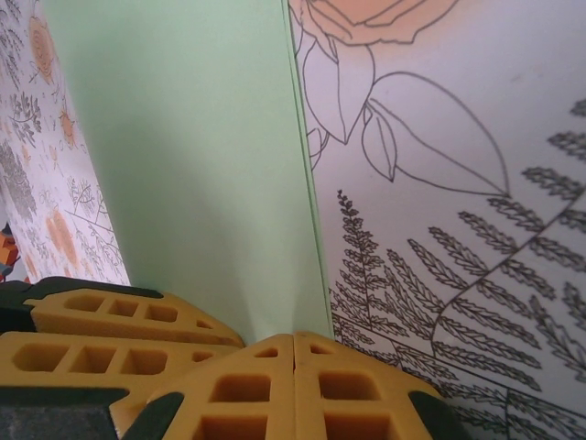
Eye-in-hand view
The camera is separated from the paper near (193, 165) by 10.3 cm.
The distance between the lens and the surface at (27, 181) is 30.9 cm.
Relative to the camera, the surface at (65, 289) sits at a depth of 11.7 cm.
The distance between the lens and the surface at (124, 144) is 13.1 cm.
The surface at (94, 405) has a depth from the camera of 7.3 cm.
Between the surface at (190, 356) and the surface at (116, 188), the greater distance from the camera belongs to the surface at (116, 188).
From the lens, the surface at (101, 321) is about 10.4 cm away.
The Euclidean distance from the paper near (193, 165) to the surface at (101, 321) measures 5.2 cm.
